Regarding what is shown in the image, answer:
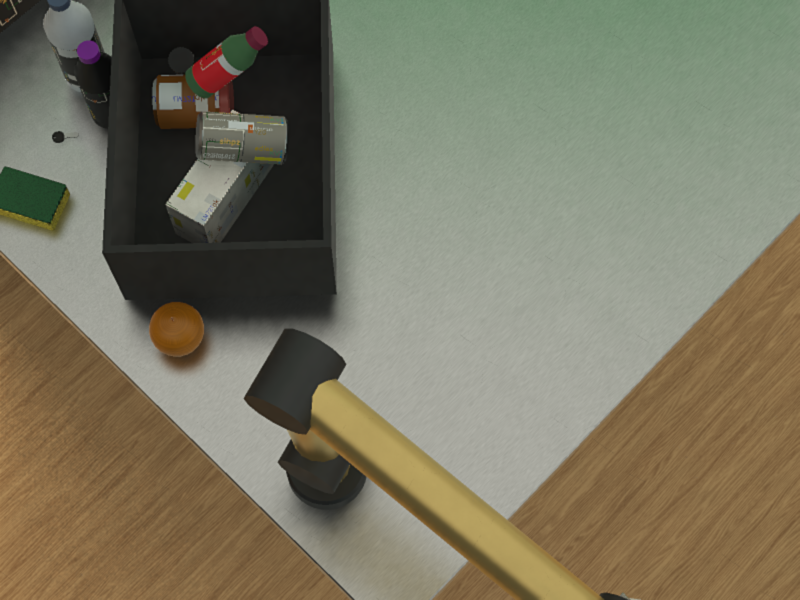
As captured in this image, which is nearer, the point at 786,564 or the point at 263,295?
the point at 263,295

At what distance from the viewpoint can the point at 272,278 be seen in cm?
200.1

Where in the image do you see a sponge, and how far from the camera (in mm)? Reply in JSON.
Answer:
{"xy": [32, 198], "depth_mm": 2084}

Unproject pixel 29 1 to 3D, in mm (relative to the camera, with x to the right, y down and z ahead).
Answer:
(-633, -510, 2486)

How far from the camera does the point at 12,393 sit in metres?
2.83

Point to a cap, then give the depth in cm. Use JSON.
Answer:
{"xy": [181, 60], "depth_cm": 209.8}

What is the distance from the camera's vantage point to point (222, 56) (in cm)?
201.3

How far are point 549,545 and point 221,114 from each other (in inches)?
45.51

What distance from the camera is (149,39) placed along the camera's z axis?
214.8cm

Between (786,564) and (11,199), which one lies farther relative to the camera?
(786,564)

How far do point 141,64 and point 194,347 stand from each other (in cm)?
47.7

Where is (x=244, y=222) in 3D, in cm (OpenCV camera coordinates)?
(-22.5, -11.2, 210.1)

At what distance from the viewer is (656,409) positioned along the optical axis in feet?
9.26

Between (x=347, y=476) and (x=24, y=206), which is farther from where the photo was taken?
(x=24, y=206)

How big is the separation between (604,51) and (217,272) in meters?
0.69

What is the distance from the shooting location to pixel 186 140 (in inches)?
84.60

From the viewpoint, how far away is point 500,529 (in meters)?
1.60

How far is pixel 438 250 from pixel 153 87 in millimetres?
474

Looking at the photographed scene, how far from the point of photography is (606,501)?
9.044ft
